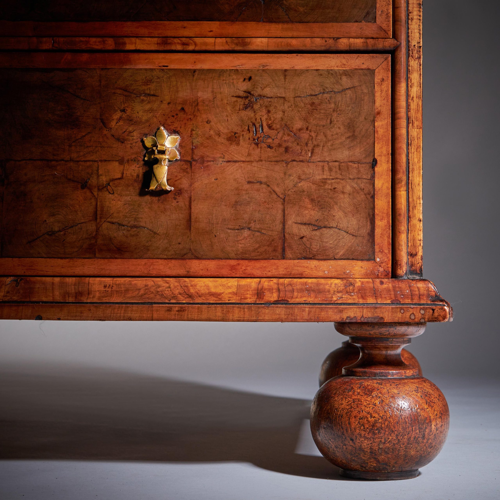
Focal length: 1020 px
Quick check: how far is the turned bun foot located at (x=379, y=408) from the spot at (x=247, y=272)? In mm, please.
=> 177 millimetres.
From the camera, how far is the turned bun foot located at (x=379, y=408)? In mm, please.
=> 938 millimetres.
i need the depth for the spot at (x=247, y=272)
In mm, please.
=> 964 millimetres.
